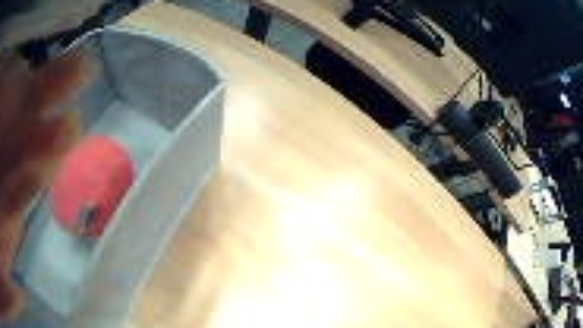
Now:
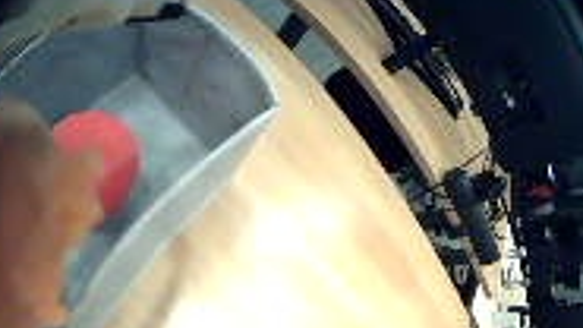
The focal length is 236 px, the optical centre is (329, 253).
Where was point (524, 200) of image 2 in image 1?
[545, 132]
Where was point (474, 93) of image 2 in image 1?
[448, 25]
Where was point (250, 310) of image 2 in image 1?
[262, 279]
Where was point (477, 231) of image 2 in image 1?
[488, 162]
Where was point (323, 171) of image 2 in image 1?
[309, 137]
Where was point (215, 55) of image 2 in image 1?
[168, 60]
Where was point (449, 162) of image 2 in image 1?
[439, 97]
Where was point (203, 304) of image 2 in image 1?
[217, 280]
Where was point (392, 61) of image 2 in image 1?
[352, 15]
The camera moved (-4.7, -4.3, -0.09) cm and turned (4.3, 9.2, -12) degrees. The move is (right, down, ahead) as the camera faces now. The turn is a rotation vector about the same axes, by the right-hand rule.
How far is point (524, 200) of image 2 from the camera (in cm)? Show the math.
In image 1: (545, 132)
Lens distortion: too large to triangulate
Depth by eye ≈ 216.2 cm
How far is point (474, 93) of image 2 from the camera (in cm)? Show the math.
In image 1: (448, 25)
Lens distortion: too large to triangulate
Depth by eye ≈ 42.2 cm
